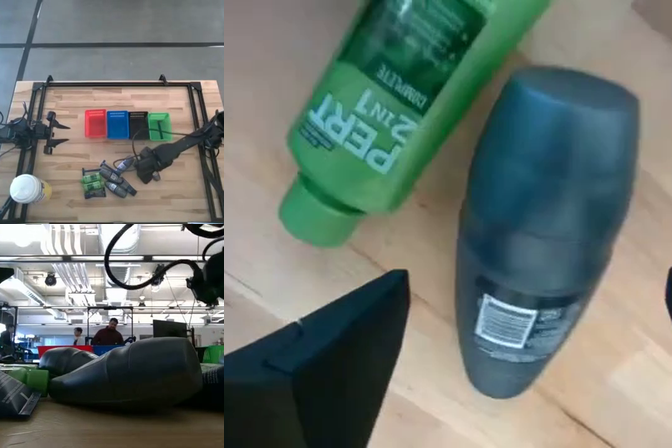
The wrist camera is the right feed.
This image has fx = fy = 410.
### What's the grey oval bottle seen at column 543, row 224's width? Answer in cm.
roughly 4.5 cm

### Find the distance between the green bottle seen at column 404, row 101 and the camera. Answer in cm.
roughly 9.9 cm

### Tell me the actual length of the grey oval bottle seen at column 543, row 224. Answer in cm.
roughly 11.3 cm

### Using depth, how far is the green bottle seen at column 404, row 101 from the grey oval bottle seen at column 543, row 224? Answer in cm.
roughly 4.6 cm

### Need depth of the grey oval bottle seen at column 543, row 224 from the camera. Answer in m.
roughly 0.106 m

